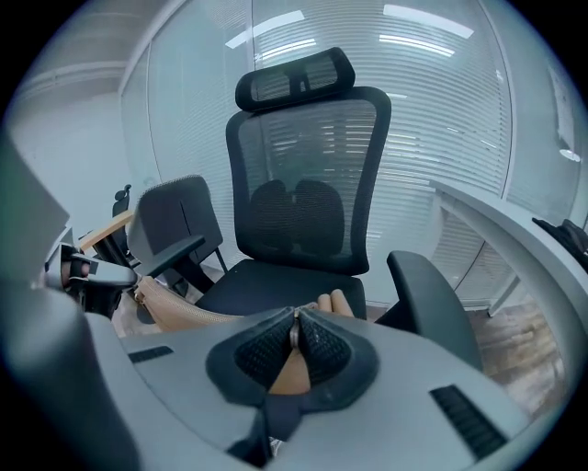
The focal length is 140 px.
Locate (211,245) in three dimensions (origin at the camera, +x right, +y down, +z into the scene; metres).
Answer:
(-0.454, 0.044, 0.685)

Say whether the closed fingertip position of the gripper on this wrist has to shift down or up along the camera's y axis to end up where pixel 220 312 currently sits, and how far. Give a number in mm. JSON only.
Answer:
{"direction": "down", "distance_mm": 165}

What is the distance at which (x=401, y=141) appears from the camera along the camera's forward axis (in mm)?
346

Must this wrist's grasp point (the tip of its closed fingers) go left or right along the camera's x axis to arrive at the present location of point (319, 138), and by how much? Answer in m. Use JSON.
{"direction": "right", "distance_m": 0.071}

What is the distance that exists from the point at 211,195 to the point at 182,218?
0.353 meters

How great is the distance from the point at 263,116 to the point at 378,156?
376 millimetres

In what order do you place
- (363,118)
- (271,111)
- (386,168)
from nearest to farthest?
(363,118), (271,111), (386,168)

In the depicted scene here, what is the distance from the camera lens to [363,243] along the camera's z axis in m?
0.351

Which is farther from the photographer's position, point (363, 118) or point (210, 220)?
point (210, 220)

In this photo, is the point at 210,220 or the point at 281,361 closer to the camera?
the point at 281,361

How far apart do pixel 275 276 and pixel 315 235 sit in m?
0.200

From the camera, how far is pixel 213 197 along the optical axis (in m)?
0.765

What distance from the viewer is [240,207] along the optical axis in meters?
0.464

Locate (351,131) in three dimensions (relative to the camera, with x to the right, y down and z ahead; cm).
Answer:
(14.4, -27.5, 29.6)

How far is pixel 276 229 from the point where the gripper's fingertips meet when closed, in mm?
362

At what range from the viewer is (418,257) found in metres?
0.203

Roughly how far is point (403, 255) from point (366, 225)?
138 millimetres

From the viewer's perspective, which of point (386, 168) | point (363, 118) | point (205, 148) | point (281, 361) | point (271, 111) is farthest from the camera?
point (205, 148)

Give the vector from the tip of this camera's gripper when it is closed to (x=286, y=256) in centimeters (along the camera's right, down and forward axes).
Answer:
(-2.7, 1.6, 38.7)

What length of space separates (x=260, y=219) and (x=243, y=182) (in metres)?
0.143

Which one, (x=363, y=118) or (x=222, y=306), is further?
(x=222, y=306)

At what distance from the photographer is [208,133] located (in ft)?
1.867

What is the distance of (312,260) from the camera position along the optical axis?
0.466 m

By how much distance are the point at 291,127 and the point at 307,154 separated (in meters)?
0.101

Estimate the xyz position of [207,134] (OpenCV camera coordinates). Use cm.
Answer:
(-47.7, -55.0, 57.3)

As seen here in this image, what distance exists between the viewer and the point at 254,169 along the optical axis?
420 millimetres

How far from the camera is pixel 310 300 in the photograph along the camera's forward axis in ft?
1.265
